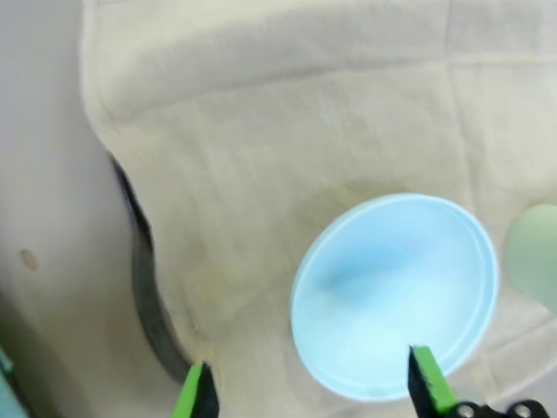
The distance between the lens and pixel (314, 22) is 0.19m.
Taking depth into account, pixel (314, 22) and the mat at (278, 122) are 0.06m apart.
Measured in 3D, the distance from pixel (202, 277) to pixel (394, 17) is 0.19m.
